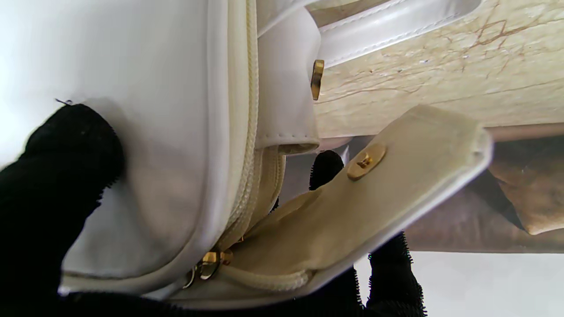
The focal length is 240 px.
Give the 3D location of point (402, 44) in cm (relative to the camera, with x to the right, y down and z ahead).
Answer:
(9.3, -9.0, 17.6)

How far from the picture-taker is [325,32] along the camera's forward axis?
0.494 ft

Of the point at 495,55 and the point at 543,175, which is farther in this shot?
the point at 543,175

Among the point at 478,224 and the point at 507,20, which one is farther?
the point at 478,224

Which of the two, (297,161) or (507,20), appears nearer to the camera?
(507,20)

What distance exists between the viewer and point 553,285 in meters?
0.357

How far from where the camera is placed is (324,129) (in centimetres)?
41.8

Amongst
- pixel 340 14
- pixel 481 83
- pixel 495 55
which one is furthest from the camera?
pixel 481 83

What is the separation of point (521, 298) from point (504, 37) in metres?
0.415

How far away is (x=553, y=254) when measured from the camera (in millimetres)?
365

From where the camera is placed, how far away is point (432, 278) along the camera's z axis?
1.306ft

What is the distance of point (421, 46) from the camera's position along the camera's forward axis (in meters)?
0.178

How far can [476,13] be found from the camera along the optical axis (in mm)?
144

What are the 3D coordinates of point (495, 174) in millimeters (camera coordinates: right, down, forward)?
(376, 13, 406)

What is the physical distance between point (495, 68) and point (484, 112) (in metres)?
0.160

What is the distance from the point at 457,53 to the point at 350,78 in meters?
0.083

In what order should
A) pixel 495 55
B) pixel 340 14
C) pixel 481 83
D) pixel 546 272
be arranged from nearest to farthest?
pixel 340 14
pixel 495 55
pixel 481 83
pixel 546 272

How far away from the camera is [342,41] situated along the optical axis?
0.157 m

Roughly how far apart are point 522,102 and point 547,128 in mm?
178

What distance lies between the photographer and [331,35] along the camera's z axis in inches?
6.00

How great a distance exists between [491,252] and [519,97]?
0.252m

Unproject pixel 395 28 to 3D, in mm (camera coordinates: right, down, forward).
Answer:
(73, -84, 146)

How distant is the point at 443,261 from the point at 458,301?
0.061m
